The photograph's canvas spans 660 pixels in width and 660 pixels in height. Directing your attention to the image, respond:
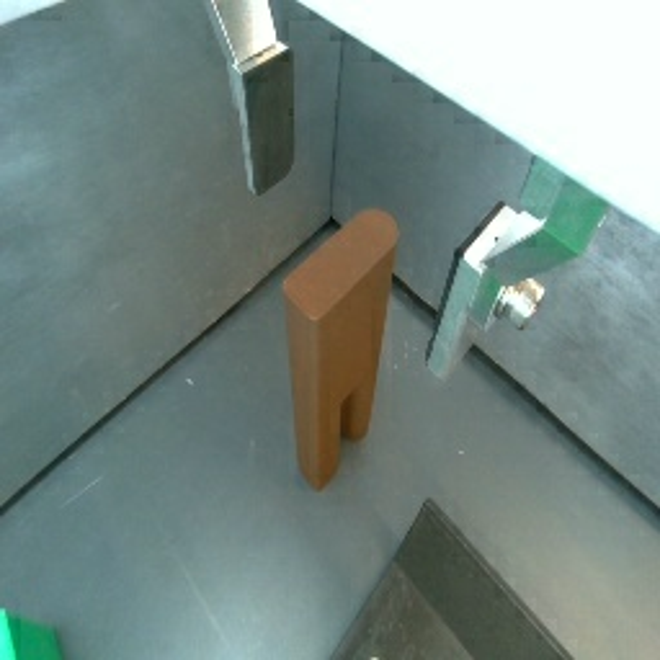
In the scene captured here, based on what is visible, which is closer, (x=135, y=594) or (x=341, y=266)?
(x=341, y=266)

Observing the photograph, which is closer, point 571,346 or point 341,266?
point 341,266

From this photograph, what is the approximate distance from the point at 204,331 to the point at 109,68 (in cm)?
17.1

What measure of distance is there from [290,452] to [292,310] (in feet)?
0.484

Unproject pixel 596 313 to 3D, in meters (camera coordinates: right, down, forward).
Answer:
(0.203, -0.011, 0.296)

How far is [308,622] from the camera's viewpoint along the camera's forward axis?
0.254 metres

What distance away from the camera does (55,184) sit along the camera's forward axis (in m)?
0.291

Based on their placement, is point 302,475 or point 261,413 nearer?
point 302,475

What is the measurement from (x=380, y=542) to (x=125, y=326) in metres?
0.229

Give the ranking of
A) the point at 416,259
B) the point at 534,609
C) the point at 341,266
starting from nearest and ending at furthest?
1. the point at 341,266
2. the point at 534,609
3. the point at 416,259

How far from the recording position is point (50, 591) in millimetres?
263

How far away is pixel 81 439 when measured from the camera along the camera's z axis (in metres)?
0.312

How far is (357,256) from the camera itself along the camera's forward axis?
191mm

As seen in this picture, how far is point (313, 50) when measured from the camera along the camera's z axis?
1.288 ft

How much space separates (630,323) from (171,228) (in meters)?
0.353

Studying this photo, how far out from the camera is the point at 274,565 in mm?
270

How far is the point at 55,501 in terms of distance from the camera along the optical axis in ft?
0.951

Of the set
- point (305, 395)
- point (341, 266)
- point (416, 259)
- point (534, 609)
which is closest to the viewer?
point (341, 266)

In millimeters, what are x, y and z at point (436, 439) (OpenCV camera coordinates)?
(89, 62, 311)

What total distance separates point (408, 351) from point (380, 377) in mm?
33

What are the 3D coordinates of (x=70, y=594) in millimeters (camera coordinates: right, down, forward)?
(-165, 129, 262)

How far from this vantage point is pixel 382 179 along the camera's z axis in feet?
1.276
